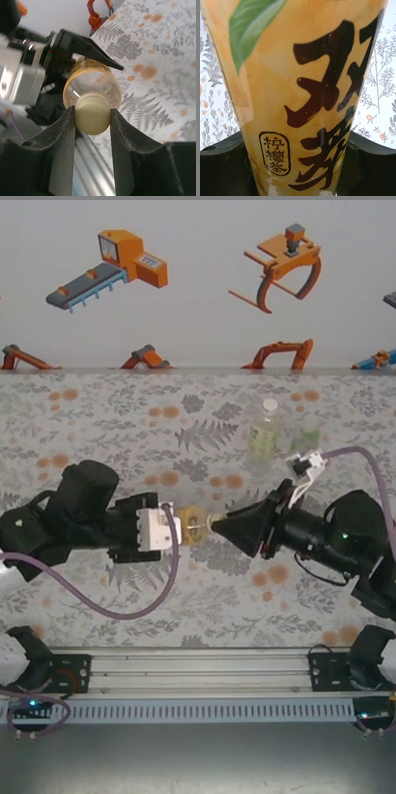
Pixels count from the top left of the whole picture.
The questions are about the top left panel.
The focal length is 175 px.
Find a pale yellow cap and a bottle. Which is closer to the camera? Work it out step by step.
Pale yellow cap: at (92, 113), depth: about 13.9 cm
Bottle: at (99, 78), depth: about 18.2 cm
Depths: 13.9 < 18.2
Closer: pale yellow cap
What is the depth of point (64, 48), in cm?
21.0
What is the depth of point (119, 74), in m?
0.56
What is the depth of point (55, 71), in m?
0.24
